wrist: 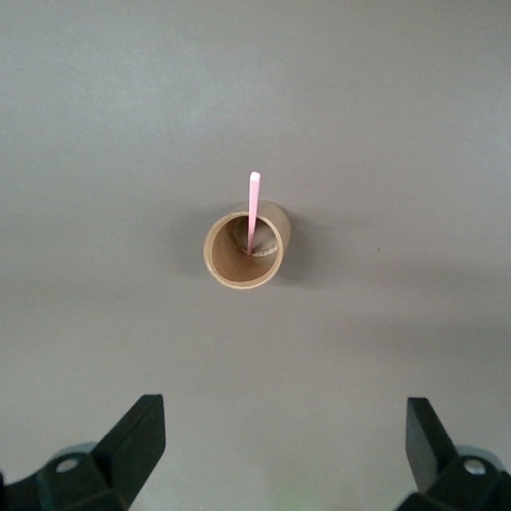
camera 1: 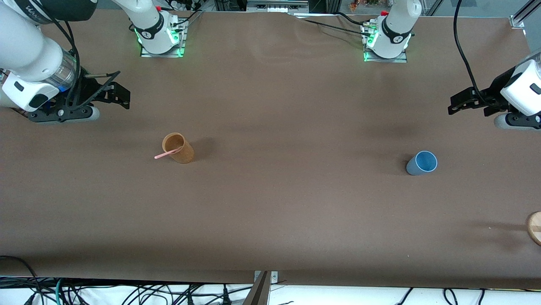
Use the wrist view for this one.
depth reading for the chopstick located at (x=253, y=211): 418 mm
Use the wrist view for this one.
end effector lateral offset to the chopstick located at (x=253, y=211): left: 50 mm
